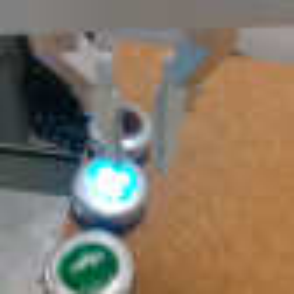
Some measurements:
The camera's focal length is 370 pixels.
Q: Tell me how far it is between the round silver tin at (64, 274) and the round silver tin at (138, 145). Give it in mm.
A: 142 millimeters
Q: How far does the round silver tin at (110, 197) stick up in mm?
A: 44 millimeters
